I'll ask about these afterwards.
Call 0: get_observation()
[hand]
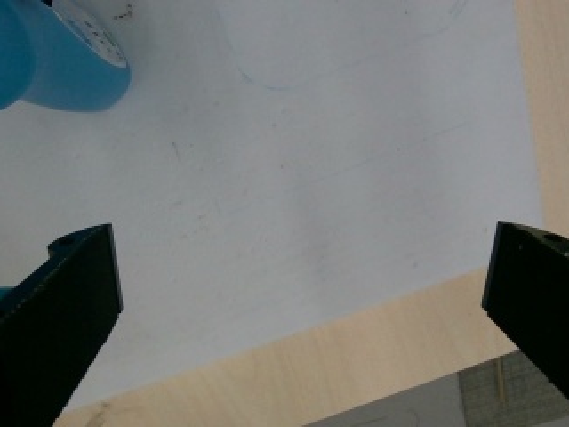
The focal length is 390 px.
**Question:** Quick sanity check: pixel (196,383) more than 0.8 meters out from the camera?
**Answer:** No.

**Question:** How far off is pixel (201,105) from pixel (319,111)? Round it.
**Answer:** 0.09 meters.

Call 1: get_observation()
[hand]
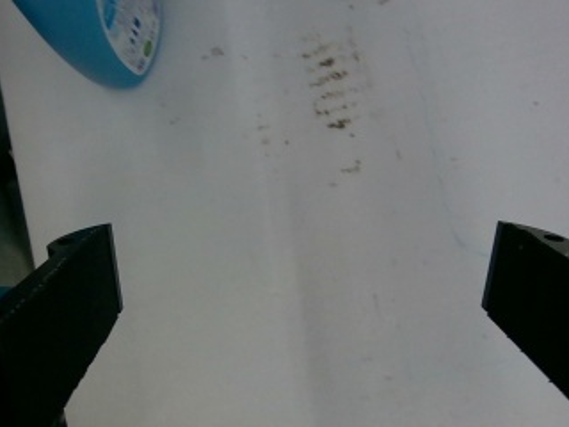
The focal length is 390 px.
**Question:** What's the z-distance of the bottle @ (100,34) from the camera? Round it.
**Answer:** 0.20 meters.

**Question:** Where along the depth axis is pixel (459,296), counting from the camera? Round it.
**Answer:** 0.28 meters.

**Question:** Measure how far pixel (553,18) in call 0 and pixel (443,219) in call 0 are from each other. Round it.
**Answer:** 0.18 meters.

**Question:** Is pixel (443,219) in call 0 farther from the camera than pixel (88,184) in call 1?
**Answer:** Yes.

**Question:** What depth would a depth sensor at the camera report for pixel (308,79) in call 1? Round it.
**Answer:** 0.28 meters.

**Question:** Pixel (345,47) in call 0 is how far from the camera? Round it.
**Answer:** 0.28 meters.

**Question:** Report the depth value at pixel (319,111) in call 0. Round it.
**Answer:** 0.29 meters.

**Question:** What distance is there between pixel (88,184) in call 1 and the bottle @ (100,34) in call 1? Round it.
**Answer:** 0.11 meters.

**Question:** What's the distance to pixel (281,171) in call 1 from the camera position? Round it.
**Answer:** 0.28 meters.

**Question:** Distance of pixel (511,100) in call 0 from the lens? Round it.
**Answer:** 0.31 meters.

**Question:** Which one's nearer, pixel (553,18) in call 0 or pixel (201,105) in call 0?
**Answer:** Pixel (201,105) in call 0.

